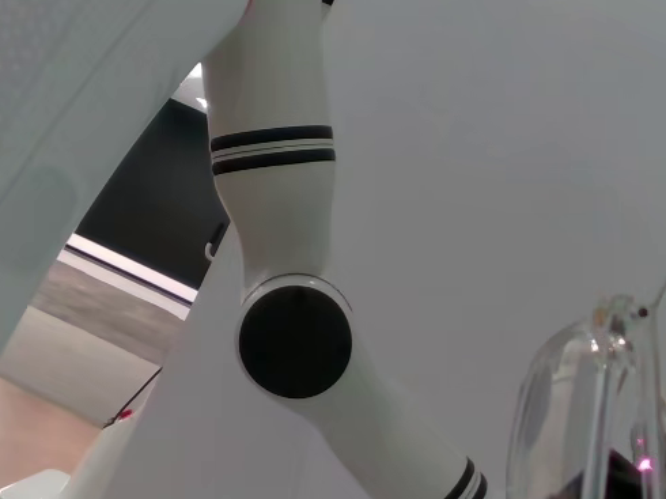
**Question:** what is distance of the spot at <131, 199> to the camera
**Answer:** 189.8 inches.

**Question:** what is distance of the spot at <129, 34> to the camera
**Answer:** 10.7 inches.

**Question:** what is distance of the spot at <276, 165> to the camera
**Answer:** 16.3 inches.

